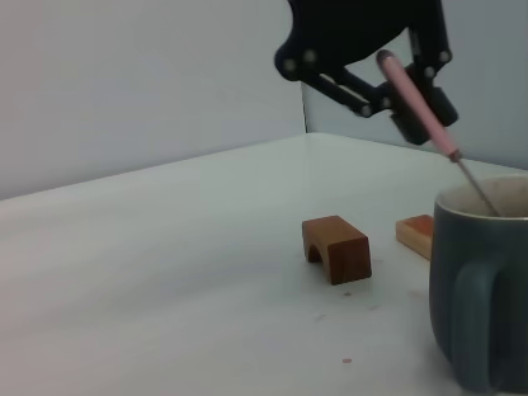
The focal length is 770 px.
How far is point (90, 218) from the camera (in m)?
0.743
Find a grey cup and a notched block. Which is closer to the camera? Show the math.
Grey cup: pixel (524, 282), depth ≈ 35.0 cm
Notched block: pixel (335, 249), depth ≈ 51.4 cm
Depths: 35.0 < 51.4
Closer: grey cup
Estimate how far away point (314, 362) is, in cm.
41.7
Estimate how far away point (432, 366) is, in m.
0.402
